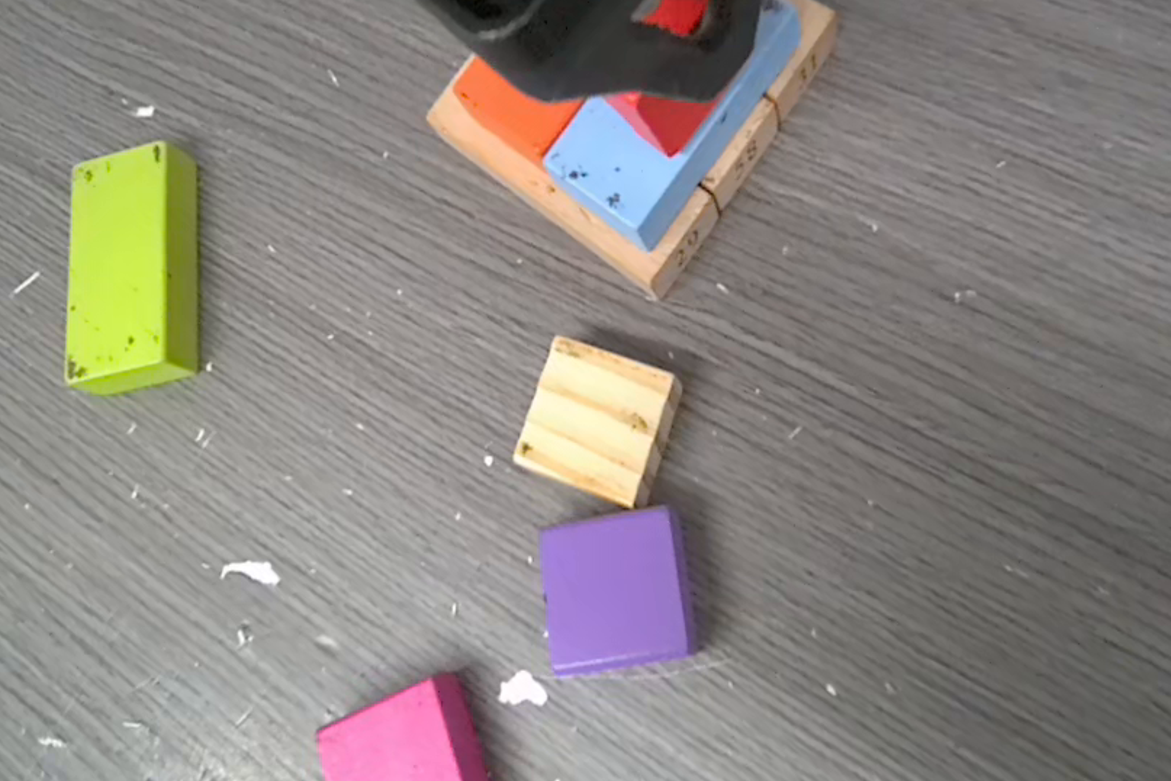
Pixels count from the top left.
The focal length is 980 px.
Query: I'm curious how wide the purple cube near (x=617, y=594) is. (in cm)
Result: About 3 cm.
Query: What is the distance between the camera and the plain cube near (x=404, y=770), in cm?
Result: The plain cube near (x=404, y=770) sits about 21 cm away.
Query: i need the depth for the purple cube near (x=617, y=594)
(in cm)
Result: Approximately 21 cm.
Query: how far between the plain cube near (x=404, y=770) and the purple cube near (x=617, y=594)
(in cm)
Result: roughly 6 cm
